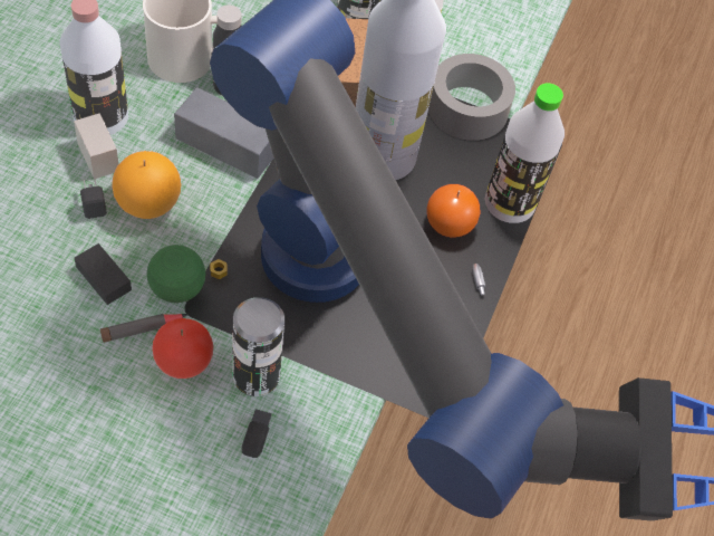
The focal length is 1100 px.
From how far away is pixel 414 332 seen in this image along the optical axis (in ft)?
3.203

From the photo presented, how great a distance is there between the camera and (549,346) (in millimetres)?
2384

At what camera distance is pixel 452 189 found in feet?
4.375

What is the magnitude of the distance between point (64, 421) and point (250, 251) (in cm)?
29.8

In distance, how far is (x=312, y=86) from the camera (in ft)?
3.429

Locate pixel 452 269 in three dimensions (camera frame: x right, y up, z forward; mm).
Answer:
(116, -2, 1341)

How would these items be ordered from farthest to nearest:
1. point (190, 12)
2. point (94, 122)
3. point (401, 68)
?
point (190, 12)
point (94, 122)
point (401, 68)

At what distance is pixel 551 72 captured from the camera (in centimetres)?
282.3

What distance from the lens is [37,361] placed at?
4.010ft

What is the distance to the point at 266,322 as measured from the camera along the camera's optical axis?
1.124m

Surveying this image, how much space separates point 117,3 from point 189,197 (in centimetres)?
34.5

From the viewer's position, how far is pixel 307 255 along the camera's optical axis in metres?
1.222

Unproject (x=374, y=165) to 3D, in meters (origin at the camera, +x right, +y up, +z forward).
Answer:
(0.016, 0.095, 1.027)

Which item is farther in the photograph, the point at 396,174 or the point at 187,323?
the point at 396,174

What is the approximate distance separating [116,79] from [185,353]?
14.52 inches

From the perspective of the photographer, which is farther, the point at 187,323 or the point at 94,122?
the point at 94,122

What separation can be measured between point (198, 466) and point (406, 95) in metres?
0.478

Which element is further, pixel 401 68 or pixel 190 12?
pixel 190 12

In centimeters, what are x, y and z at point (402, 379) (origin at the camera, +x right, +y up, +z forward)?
(5.2, -12.7, 125.4)

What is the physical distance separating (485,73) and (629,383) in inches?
23.37

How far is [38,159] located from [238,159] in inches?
9.78

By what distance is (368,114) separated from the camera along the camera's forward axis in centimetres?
131.3

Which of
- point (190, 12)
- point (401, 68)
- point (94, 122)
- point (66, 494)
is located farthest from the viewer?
point (190, 12)
